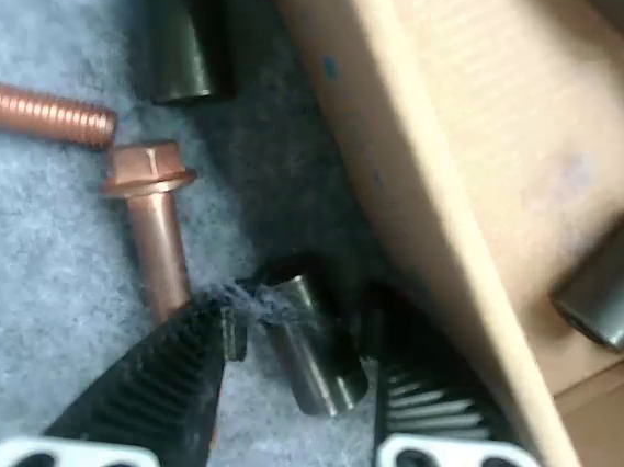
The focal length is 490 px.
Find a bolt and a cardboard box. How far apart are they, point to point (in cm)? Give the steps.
Bolt: at (149, 171), depth ≈ 9.7 cm
Cardboard box: at (466, 72), depth ≈ 11.4 cm
Offset in the image plane ≈ 7.2 cm
Depth offset = 11.4 - 9.7 = 1.7 cm
Total distance = √(offset in the image plane² + depth offset²) = √(7.2² + 1.7²) = 7.4 cm
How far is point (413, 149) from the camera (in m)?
0.064
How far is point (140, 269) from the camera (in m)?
0.107
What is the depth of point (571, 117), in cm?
11.8
